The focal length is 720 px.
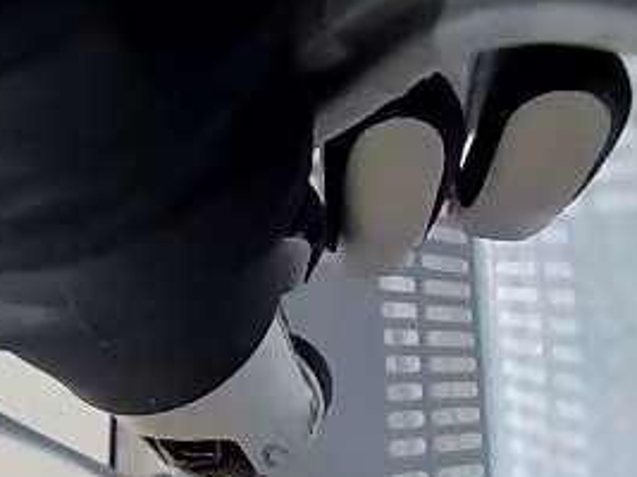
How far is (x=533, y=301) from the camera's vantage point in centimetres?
36.1

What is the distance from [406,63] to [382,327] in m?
0.277

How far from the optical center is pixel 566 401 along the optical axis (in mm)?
341

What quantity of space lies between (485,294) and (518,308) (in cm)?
1.9

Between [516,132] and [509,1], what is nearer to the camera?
[509,1]

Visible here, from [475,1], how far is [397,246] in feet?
0.182

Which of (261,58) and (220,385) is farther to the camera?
(220,385)

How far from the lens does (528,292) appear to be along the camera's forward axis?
0.364 m

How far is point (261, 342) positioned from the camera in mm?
89

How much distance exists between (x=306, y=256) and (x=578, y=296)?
0.280m

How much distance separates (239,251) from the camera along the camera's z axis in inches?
2.83

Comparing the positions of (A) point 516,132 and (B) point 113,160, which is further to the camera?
(A) point 516,132

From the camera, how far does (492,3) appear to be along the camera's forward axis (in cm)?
6.3

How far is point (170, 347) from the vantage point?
7.6 centimetres

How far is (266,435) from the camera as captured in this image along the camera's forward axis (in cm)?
10.1

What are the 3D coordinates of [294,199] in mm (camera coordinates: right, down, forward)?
(-3, -4, 76)

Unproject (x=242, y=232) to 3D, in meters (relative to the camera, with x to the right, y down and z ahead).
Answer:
(-0.007, -0.001, 0.070)

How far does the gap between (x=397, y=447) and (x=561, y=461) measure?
0.077 m

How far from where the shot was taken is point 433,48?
6.9 centimetres

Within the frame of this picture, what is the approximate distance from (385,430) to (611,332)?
0.109 metres

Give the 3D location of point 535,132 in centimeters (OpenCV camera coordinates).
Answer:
(2.8, -1.3, 10.0)
